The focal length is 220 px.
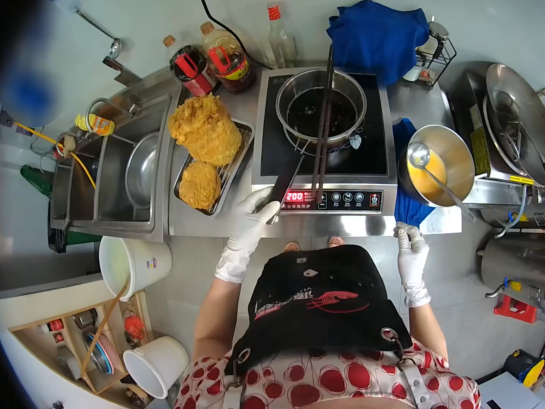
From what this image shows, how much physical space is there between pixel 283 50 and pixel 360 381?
0.830 metres

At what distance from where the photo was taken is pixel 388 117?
0.460 metres

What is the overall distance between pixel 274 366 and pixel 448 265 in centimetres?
155.3

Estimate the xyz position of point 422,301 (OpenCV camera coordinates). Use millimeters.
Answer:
(286, 190, 316)

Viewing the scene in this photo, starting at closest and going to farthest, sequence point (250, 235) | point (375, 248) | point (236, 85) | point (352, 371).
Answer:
point (352, 371) < point (250, 235) < point (236, 85) < point (375, 248)

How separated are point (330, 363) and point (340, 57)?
0.666 m

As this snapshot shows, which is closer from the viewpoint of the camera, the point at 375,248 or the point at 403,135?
the point at 403,135

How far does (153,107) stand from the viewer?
30.61 inches

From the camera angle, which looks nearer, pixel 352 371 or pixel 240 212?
pixel 352 371

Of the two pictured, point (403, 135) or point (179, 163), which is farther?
point (179, 163)

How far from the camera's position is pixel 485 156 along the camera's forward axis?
42.4 centimetres

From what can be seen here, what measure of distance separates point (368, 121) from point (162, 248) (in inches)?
66.68

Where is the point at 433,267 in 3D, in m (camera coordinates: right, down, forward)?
(1.112, 0.440, 1.162)

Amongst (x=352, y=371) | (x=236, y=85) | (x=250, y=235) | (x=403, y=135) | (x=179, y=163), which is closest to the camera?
(x=352, y=371)

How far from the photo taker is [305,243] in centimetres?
133.1

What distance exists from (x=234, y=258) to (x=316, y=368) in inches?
8.89

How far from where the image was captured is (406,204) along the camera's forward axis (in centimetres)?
52.2

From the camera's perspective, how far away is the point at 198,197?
61.8 centimetres

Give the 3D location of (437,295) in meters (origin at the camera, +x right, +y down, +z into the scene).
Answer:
(1.163, 0.657, 1.114)

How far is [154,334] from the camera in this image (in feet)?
5.597

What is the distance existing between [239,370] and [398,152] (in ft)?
2.006

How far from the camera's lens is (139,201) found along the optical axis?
107.8 cm

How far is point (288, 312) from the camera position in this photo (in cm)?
27.9
